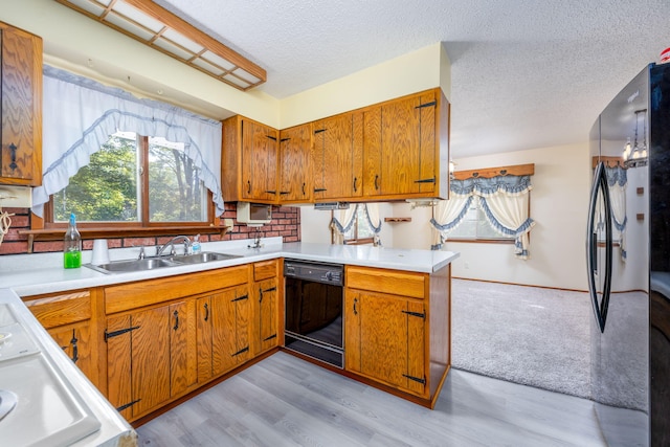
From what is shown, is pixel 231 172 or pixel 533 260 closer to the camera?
pixel 231 172

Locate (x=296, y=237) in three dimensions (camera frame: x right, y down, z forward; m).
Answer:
(-0.47, 0.17, 3.48)

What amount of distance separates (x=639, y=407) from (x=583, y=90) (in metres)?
2.88

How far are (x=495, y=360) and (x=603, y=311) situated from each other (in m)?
1.23

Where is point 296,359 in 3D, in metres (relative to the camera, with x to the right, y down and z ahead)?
(-0.32, 1.15, 2.38)

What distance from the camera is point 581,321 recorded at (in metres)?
3.26

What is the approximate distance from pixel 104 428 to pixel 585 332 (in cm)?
403

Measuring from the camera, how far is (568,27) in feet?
6.18

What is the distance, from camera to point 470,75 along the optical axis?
2.52 metres

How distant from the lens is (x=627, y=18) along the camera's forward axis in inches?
70.6

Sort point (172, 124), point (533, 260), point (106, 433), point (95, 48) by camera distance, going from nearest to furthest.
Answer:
1. point (106, 433)
2. point (95, 48)
3. point (172, 124)
4. point (533, 260)

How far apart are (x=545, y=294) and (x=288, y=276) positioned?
4.17 metres

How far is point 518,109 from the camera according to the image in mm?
3180

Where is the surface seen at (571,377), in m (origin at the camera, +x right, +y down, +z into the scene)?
(1.80, 1.17, 2.14)

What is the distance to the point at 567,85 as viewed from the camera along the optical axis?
2.64 meters

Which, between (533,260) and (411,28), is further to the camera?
(533,260)

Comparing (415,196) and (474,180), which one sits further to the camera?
(474,180)

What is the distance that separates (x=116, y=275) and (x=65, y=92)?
1.25m

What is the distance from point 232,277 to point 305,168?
1254 mm

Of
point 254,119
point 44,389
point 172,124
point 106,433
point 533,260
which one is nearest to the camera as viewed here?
point 106,433

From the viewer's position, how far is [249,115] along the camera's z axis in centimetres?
269

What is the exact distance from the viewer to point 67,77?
1781 mm

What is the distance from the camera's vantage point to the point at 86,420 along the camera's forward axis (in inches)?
16.5
